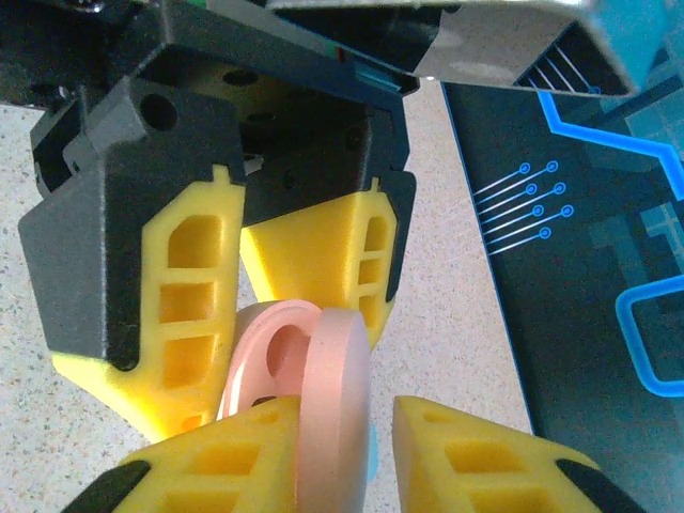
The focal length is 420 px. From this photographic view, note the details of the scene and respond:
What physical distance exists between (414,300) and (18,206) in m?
0.399

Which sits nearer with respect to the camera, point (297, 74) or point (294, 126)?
point (297, 74)

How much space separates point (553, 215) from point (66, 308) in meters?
0.653

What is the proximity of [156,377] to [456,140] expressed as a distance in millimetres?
734

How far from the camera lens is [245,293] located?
1.251 ft

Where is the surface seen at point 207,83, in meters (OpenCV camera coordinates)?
(-0.025, -0.033, 0.078)

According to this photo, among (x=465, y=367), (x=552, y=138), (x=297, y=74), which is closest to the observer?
(x=297, y=74)

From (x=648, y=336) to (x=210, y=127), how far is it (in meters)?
0.602

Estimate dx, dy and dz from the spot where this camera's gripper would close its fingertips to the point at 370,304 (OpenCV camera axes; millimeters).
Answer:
(6, -22, 30)

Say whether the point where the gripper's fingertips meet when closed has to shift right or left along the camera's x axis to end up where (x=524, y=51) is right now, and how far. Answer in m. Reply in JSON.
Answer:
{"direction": "right", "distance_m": 0.034}

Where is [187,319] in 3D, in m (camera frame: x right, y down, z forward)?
(-0.030, 0.011, 0.080)

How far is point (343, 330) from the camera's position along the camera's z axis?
0.292 feet

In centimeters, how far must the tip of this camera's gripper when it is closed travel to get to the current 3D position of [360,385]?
0.7

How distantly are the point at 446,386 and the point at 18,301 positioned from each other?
0.426 m

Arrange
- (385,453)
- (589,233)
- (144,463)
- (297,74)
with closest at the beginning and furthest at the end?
(144,463), (297,74), (385,453), (589,233)

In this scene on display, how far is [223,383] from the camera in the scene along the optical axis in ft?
0.281

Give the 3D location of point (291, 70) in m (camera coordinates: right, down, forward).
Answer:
(-0.010, -0.038, 0.083)

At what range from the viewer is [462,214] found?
0.657 m

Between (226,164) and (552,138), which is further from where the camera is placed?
(552,138)

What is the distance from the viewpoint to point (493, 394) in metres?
0.553

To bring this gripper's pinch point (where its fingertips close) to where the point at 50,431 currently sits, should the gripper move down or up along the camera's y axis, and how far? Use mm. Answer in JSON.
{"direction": "down", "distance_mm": 74}

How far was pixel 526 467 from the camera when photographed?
0.061m

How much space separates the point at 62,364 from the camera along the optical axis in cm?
8.4

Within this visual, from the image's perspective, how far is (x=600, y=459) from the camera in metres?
0.537

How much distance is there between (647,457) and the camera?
1.636 feet

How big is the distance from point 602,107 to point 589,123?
25 millimetres

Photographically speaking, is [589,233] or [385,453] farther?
[589,233]
